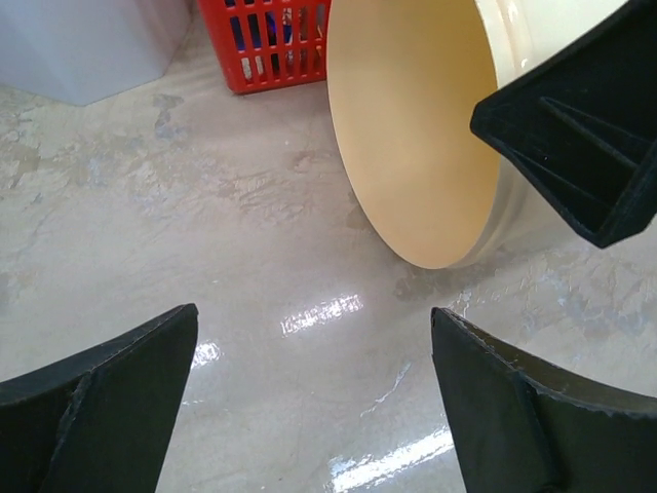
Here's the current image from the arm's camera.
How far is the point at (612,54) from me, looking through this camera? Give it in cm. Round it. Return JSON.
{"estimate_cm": 11}

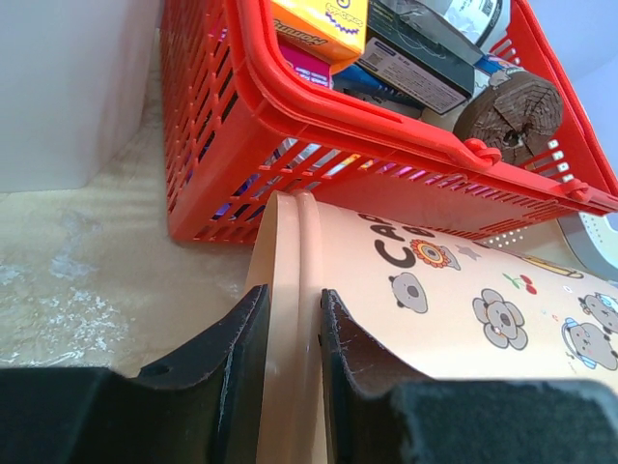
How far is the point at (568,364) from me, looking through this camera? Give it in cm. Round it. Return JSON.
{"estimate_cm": 17}

